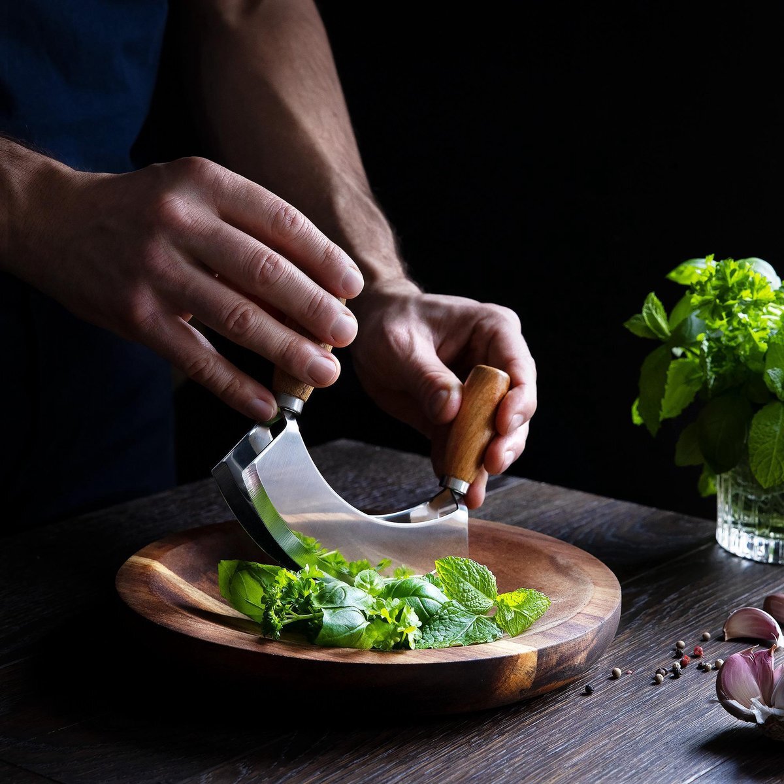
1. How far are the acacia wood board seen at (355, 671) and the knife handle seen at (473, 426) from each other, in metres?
Best guess: 0.239 metres.
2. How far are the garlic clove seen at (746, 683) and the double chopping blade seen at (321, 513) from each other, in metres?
Best guess: 0.244 metres.
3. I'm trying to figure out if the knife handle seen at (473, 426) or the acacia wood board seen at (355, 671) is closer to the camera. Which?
Looks like the acacia wood board.
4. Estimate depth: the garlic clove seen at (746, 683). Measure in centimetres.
The camera is 67.2 centimetres from the garlic clove seen at (746, 683).
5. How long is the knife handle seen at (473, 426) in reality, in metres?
That's around 0.073 metres.
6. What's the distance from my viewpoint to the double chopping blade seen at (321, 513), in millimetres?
Depth: 804 millimetres.
